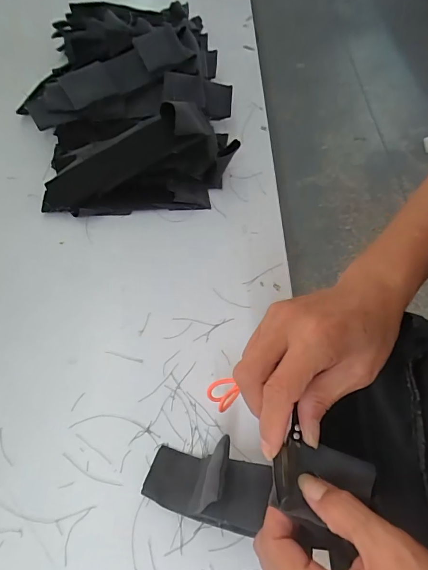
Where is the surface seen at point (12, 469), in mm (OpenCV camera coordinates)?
(-167, 154, 296)

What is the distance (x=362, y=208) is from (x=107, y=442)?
1.513 meters

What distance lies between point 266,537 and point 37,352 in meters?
0.263

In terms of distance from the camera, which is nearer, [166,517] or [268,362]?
[268,362]

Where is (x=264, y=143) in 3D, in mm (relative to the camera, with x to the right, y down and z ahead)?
(69, -198, 551)

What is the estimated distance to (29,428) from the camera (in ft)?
1.033

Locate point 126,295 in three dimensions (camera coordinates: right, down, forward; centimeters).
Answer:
(-9.4, 1.2, 39.9)

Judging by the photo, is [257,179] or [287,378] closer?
[287,378]

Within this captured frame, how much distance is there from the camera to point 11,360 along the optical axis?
34.6 centimetres

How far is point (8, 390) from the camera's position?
33.0cm

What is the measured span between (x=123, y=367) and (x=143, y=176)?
0.233m

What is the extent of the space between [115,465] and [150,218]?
0.277 meters

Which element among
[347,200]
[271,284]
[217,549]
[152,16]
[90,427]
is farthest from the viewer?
[347,200]

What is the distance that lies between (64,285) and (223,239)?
18.8 cm

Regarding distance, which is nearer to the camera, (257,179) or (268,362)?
(268,362)

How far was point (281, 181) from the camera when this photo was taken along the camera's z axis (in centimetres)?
152.9

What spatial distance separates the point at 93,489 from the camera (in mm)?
294

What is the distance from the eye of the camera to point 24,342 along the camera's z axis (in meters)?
0.359

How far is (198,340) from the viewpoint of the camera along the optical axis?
0.378 meters

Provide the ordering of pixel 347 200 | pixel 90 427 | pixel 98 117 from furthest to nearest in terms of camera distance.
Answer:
pixel 347 200 > pixel 98 117 > pixel 90 427

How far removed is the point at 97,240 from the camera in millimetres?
432

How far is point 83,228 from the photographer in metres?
0.440

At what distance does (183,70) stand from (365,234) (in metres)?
1.231
